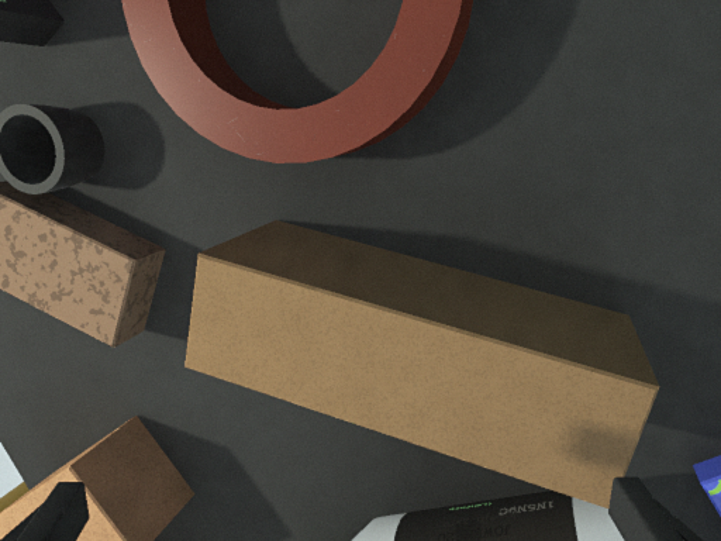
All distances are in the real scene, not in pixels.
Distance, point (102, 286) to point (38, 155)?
~0.059 metres.
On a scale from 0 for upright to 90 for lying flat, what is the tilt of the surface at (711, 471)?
~1 deg.
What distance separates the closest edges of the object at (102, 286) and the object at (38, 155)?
~0.007 metres.
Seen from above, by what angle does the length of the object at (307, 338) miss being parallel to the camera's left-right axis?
~12 deg.
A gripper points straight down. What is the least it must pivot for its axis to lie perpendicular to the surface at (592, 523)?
~71 deg.
